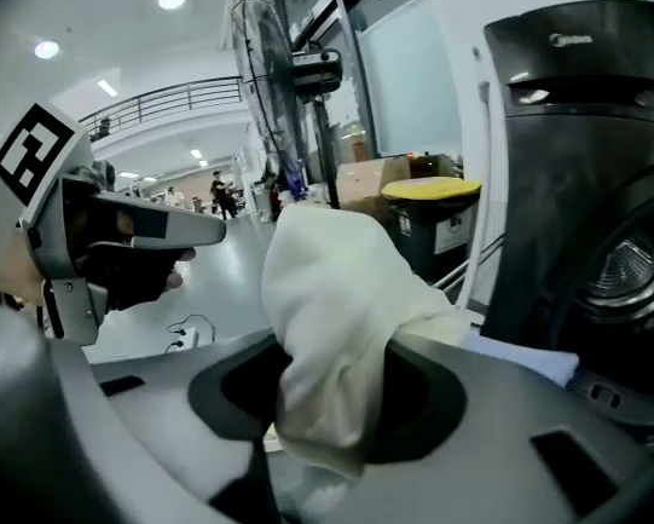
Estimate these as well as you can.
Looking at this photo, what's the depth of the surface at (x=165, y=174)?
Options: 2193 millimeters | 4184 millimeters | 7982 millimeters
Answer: 4184 millimeters
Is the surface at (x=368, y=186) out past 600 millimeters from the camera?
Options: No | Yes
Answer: Yes
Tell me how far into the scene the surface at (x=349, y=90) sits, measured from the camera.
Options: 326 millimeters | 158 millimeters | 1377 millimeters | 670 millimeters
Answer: 1377 millimeters
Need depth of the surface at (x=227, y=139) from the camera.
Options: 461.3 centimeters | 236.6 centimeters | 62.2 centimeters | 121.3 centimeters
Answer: 461.3 centimeters
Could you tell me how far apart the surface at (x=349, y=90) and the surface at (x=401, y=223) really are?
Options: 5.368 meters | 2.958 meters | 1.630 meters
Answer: 1.630 meters
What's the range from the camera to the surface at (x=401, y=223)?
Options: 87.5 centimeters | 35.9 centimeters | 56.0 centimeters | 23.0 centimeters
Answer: 87.5 centimeters
